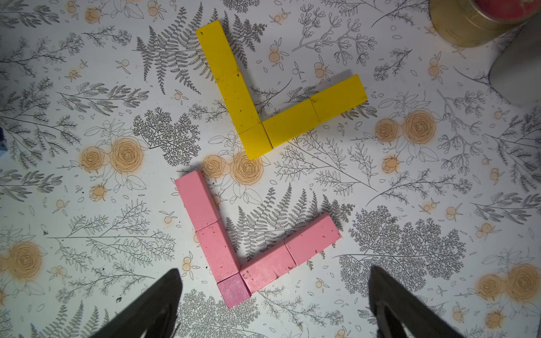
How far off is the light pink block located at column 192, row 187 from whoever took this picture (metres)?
0.220
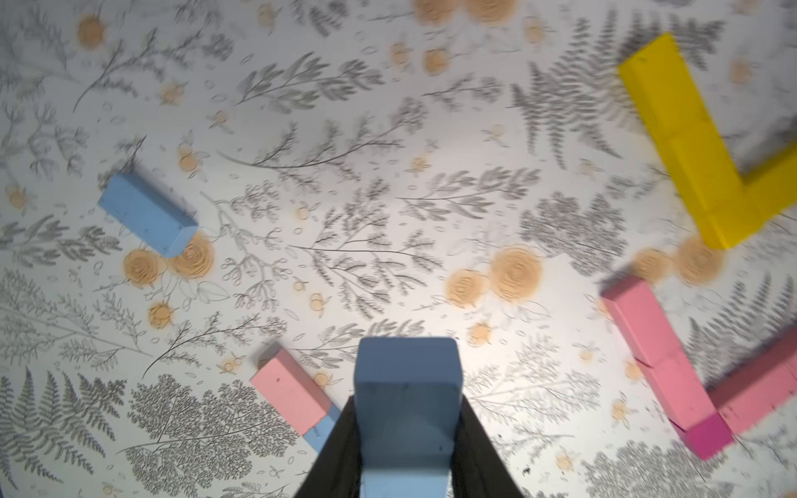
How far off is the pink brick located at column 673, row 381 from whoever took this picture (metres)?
0.217
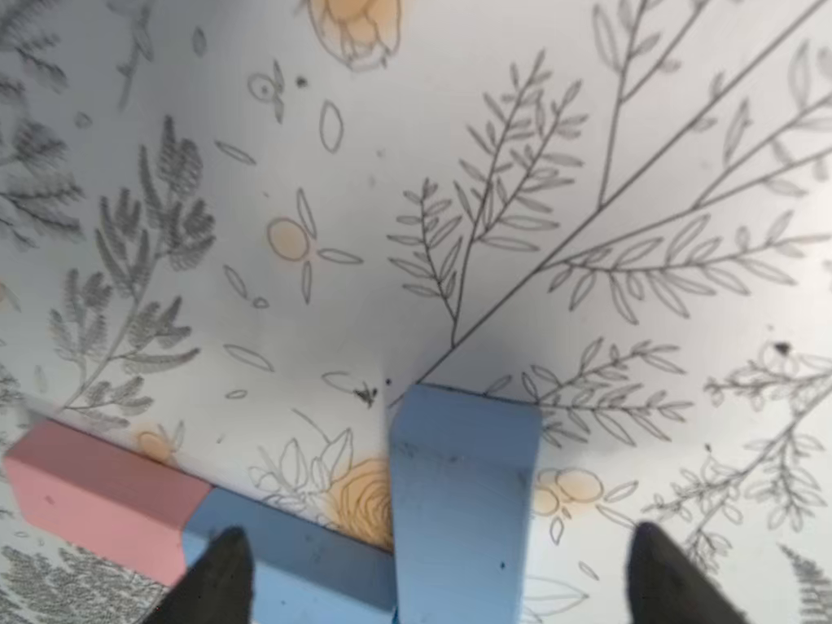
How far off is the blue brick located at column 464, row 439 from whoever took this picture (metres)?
0.104
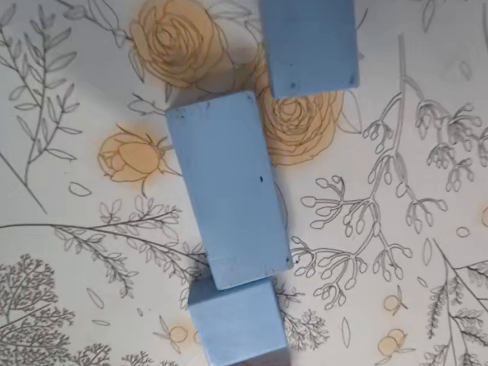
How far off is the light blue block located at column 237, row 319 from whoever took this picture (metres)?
0.149
